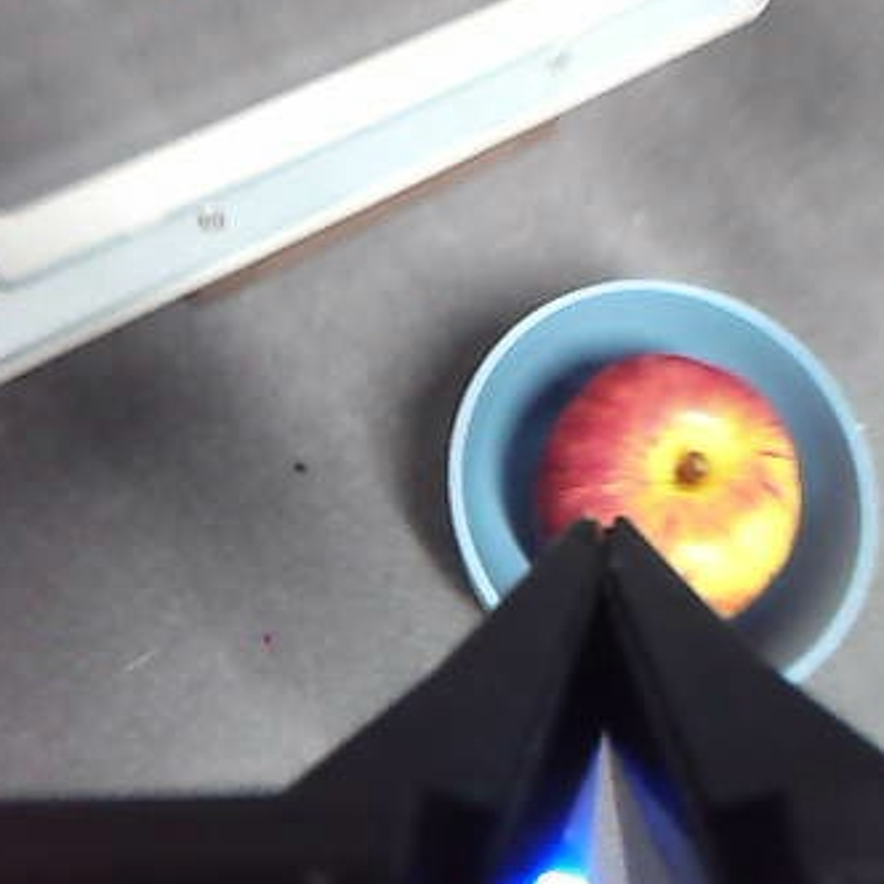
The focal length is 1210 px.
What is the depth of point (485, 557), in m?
0.320
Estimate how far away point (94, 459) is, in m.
0.343
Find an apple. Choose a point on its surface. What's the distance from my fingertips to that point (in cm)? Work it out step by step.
Where the fingertips would meet: pixel (610, 603), depth: about 12.3 cm
Apple: pixel (666, 443), depth: about 32.0 cm
Forward = object depth - fingertip depth = 32.0 - 12.3 = 19.7 cm
Right of the fingertips: about 1.7 cm
Down from the fingertips: about 0.5 cm
Total distance = sqrt(forward^2 + right^2 + down^2) = sqrt(19.7^2 + 1.7^2 + 0.5^2) = 19.8 cm
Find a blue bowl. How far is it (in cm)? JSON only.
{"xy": [541, 363], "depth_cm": 35.9}
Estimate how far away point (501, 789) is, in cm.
7.9
